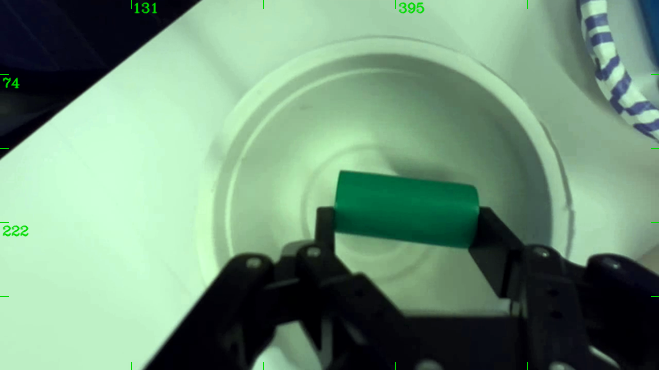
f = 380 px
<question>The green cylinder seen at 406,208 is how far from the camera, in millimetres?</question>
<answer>161 millimetres</answer>
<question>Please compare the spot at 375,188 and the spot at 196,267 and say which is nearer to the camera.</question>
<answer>the spot at 375,188</answer>
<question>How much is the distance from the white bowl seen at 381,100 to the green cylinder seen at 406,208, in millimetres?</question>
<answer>56 millimetres</answer>
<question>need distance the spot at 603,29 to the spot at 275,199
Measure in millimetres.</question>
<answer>178 millimetres</answer>
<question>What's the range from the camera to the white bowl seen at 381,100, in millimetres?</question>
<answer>183 millimetres</answer>
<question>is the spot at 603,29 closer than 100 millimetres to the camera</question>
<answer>nope</answer>
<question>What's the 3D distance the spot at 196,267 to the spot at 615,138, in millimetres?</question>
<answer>249 millimetres</answer>
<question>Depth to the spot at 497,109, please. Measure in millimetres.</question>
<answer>160 millimetres</answer>
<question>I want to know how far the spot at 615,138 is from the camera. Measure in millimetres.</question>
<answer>212 millimetres</answer>
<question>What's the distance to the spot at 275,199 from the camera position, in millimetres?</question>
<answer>203 millimetres</answer>
